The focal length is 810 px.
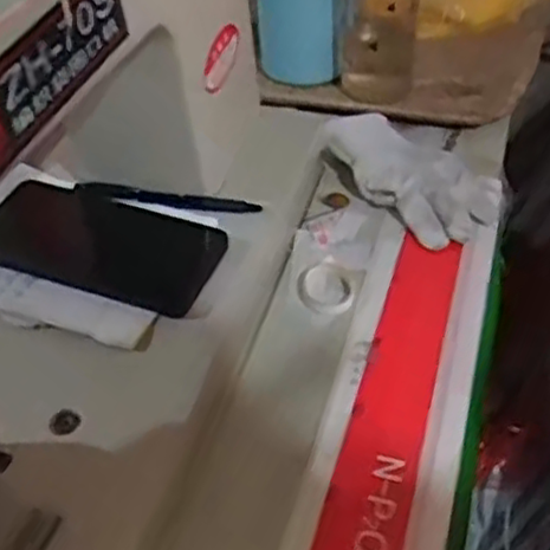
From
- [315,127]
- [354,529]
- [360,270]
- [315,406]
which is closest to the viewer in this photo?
[354,529]

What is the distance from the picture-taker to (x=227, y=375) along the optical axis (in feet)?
1.658

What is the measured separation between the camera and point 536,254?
105.6 cm

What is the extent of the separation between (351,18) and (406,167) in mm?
153

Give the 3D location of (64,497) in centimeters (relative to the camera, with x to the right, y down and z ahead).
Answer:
(-11.2, 11.8, 43.6)

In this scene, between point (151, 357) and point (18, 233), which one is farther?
point (18, 233)

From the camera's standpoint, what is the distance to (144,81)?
54.8 centimetres

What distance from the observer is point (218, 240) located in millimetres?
560

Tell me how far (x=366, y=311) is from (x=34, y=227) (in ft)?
0.794

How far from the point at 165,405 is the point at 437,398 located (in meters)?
0.182

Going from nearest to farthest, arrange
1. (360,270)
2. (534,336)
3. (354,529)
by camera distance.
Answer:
1. (354,529)
2. (360,270)
3. (534,336)

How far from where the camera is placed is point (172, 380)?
1.619ft

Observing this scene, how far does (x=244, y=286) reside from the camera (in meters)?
0.552

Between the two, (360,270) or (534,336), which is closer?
(360,270)

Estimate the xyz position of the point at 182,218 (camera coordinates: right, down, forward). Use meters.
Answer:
(-0.065, -0.040, 0.581)

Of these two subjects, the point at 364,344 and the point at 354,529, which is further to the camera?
the point at 364,344

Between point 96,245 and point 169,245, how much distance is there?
50 mm

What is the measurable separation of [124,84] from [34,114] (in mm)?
186

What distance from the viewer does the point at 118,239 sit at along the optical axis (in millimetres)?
570

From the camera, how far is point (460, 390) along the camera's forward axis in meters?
0.546

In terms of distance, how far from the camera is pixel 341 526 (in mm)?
470

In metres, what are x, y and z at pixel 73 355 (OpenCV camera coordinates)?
(-0.122, 0.049, 0.500)

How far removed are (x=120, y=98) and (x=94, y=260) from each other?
11.3cm
